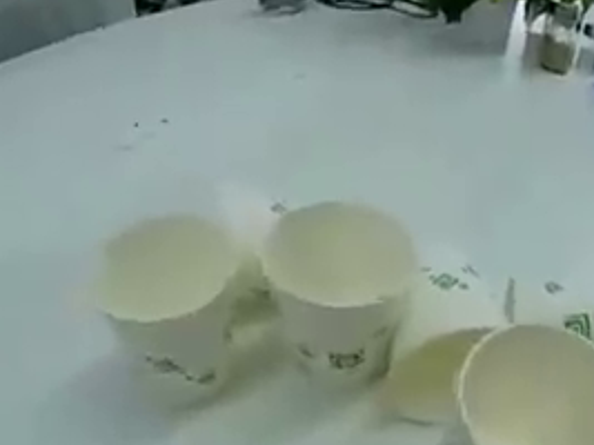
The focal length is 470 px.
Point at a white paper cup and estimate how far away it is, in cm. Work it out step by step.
Position in the image: (163, 288)
Endpoints: (97, 301), (230, 314)
Apparent size = sqrt((230 - 97)^2 + (314 - 301)^2) = 134 px
Physical size ≈ 6.1 cm
Distance = focal length * physical size / apparent size = 470 * 6.1 / 134 = 21.4 cm
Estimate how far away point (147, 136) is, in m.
0.475
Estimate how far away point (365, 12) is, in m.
0.878
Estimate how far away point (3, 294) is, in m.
0.311
